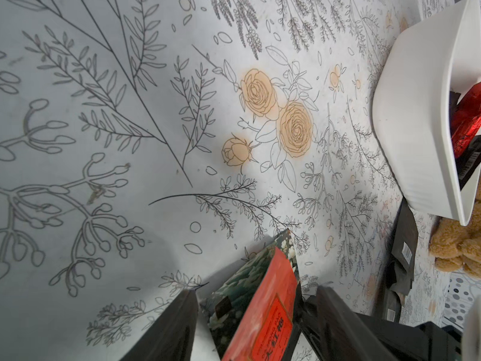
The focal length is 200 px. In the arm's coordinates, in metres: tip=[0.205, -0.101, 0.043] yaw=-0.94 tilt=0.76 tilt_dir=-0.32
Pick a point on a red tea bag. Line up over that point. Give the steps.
Red tea bag: pixel (270, 312)
Spot straight below the gripper: (217, 268)
Error right in the picture ≈ 0.026 m
Error up in the picture ≈ -0.026 m
Picture right, in the arm's axes = (cos(yaw), sin(yaw)) = (cos(-0.94), sin(-0.94)) = (0.590, -0.808)
Picture up, in the arm's axes = (-sin(yaw), cos(yaw)) = (0.808, 0.590)
Move = error right × picture right + error up × picture up = 0.026 × (0.590, -0.808) + (-0.026) × (0.808, 0.590) = (-0.006, -0.036) m
New position = tip + move = (0.205, -0.101) + (-0.006, -0.036) = (0.199, -0.137) m
Length of the move = √((-0.006)² + (-0.036)²) = 0.036 m
Lined up to begin with (within 0.02 m)? 0.036 ≥ 0.02, so no
